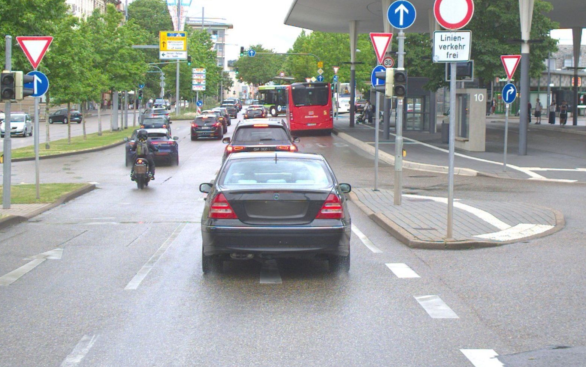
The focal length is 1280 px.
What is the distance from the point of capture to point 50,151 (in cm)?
5694

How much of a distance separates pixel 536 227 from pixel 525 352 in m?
11.7

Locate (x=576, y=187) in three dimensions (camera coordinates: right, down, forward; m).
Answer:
(7.20, 0.10, 32.72)

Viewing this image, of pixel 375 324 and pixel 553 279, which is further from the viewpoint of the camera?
pixel 553 279

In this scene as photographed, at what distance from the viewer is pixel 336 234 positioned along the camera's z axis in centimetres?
1348

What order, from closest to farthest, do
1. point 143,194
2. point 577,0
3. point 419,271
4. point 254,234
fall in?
point 254,234 → point 419,271 → point 143,194 → point 577,0

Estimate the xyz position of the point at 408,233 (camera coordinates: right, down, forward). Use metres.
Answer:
(1.76, 0.76, 19.59)

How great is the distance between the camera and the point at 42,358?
30.5 feet

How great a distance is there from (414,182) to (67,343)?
25720mm

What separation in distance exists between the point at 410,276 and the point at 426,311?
271 cm

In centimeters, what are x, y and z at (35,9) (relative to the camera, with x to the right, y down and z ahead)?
(-619, -414, 3069)

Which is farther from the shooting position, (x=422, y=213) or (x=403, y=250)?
(x=422, y=213)

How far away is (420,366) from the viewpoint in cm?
906

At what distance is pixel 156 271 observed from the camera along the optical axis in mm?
14939

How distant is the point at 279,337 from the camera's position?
1013 cm

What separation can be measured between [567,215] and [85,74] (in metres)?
41.1

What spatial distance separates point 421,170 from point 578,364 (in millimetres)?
31242

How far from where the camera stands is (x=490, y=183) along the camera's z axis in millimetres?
34819

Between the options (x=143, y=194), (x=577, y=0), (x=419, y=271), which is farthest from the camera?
(x=577, y=0)

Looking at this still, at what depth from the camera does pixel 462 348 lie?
972 centimetres

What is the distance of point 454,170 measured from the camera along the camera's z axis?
131 feet

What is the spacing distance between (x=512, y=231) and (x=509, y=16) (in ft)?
140

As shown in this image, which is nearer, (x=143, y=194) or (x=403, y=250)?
(x=403, y=250)
